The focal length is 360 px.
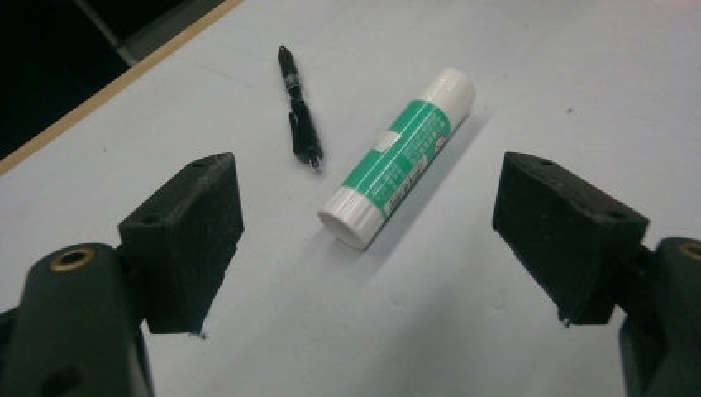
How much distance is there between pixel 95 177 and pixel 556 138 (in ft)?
0.994

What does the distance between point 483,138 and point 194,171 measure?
13.7 centimetres

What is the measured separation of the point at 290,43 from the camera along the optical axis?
0.299 metres

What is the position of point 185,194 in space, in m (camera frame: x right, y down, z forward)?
(-0.037, -0.001, 0.081)

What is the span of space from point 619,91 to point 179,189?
0.637ft

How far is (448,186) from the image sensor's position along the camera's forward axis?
166mm

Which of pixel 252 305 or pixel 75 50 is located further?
pixel 75 50

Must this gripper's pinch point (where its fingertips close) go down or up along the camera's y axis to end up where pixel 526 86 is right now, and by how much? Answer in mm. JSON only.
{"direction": "up", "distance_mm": 55}

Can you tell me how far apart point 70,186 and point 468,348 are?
298mm

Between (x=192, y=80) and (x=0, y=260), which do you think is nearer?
(x=0, y=260)

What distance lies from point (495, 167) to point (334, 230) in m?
0.079

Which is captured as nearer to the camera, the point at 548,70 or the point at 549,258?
the point at 549,258

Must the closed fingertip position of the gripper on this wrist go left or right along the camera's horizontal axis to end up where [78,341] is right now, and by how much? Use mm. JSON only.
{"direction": "left", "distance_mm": 44}

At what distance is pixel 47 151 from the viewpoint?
31.6 centimetres

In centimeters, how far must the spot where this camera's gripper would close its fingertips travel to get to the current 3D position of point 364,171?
4.6

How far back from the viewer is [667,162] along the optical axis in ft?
0.464

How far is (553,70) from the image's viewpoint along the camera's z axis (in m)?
0.190

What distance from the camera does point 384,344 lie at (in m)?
0.133

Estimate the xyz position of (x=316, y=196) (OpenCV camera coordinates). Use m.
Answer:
(-0.018, -0.002, 0.187)

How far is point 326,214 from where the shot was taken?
5.80 inches

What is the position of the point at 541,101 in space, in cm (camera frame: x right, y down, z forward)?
(9.6, -4.9, 17.9)

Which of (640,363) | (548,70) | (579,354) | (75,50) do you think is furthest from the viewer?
(75,50)

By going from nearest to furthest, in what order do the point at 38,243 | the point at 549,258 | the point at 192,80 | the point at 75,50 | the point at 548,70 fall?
the point at 549,258
the point at 548,70
the point at 38,243
the point at 192,80
the point at 75,50

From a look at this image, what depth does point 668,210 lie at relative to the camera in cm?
13.1

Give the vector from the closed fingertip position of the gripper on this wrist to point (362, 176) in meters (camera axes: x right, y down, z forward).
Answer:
(0.000, -0.005, 0.044)

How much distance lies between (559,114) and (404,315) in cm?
12.1

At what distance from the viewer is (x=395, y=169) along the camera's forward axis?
0.505 feet
